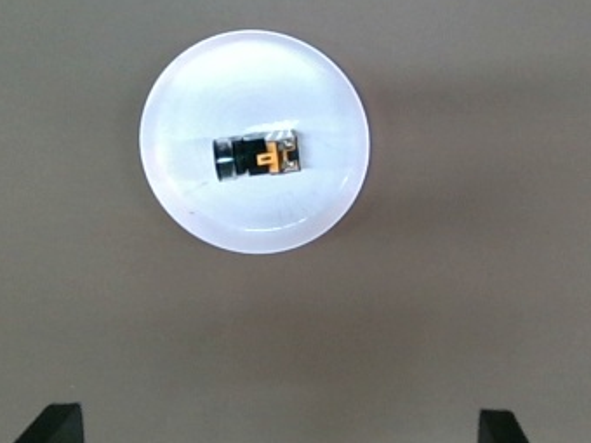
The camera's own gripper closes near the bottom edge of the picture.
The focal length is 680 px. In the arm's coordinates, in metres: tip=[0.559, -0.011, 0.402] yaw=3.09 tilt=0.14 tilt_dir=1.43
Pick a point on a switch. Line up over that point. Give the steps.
Switch: at (258, 157)
Where the gripper would land: (318, 130)
Offset right in the picture ≈ -0.047 m
Offset up in the picture ≈ -0.014 m
Picture right, in the arm's axes = (cos(yaw), sin(yaw)) = (cos(3.09), sin(3.09)) = (-0.999, 0.052)
Picture up, in the arm's axes = (-sin(yaw), cos(yaw)) = (-0.052, -0.999)
Move = offset right · picture right + offset up · picture up = -0.047 · (-0.999, 0.052) + (-0.014) · (-0.052, -0.999) = (0.048, 0.012) m
Goal = tip + move = (0.559, -0.011) + (0.048, 0.012) = (0.607, 0.001) m
Distance to move = √(0.048² + 0.012²) = 0.049 m
Lined up before moving (within 0.02 m)? 0.049 ≥ 0.02, so no
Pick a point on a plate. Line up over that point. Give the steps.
Plate: at (251, 77)
Where the gripper would land: (318, 130)
Offset right in the picture ≈ -0.054 m
Offset up in the picture ≈ 0.044 m
Picture right, in the arm's axes = (cos(yaw), sin(yaw)) = (cos(3.09), sin(3.09)) = (-0.999, 0.052)
Picture up, in the arm's axes = (-sin(yaw), cos(yaw)) = (-0.052, -0.999)
Move = offset right · picture right + offset up · picture up = -0.054 · (-0.999, 0.052) + 0.044 · (-0.052, -0.999) = (0.052, -0.047) m
Goal = tip + move = (0.559, -0.011) + (0.052, -0.047) = (0.611, -0.058) m
Distance to move = √(0.052² + (-0.047)²) = 0.070 m
Lined up before moving (within 0.02 m)? 0.070 ≥ 0.02, so no
